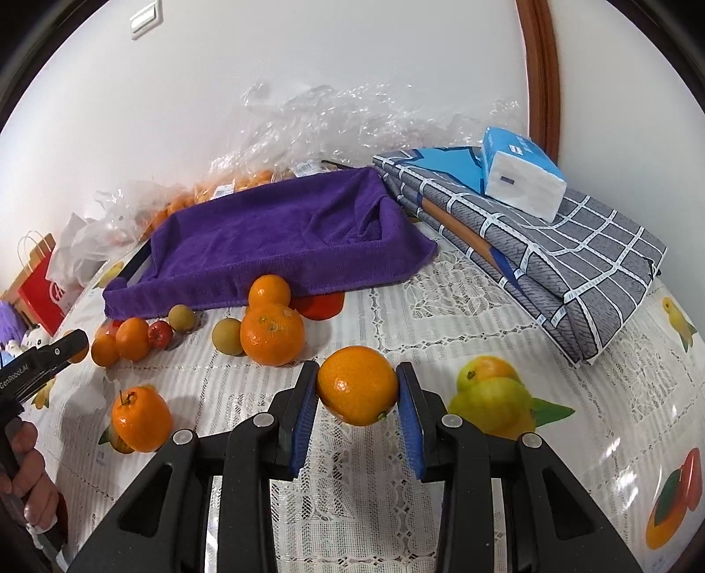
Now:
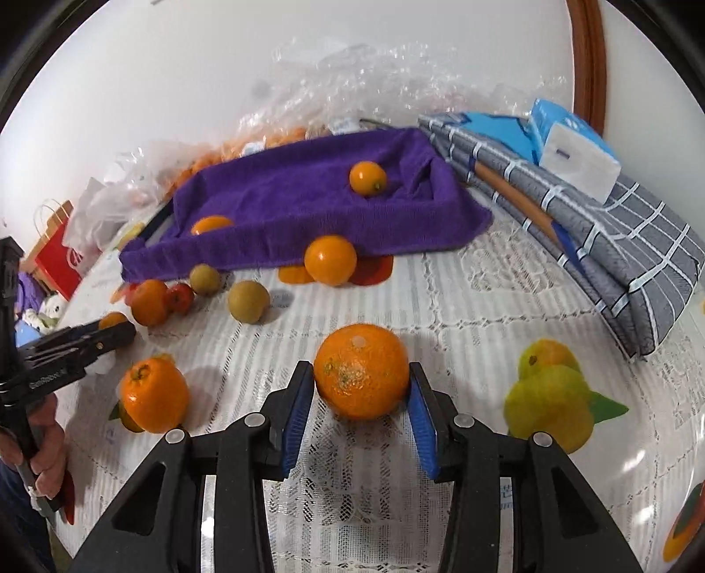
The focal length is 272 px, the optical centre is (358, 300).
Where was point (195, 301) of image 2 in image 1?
[173, 338]
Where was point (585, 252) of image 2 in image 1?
[521, 272]
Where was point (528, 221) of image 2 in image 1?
[470, 249]
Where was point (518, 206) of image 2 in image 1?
[461, 236]
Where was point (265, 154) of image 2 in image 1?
[233, 198]
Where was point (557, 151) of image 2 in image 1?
[501, 178]
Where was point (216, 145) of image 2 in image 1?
[189, 186]
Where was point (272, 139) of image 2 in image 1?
[241, 182]
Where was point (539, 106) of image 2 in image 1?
[488, 134]
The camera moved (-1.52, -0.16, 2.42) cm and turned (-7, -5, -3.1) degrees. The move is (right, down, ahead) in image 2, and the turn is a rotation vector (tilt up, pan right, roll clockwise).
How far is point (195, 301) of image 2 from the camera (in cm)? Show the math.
Same point in image 1: (173, 338)
Lens distortion: too large to triangulate
Depth by eye ≈ 19.0 cm
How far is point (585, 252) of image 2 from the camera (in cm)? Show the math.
Same point in image 1: (521, 272)
Lens distortion: too large to triangulate
Depth by eye ≈ 12.6 cm
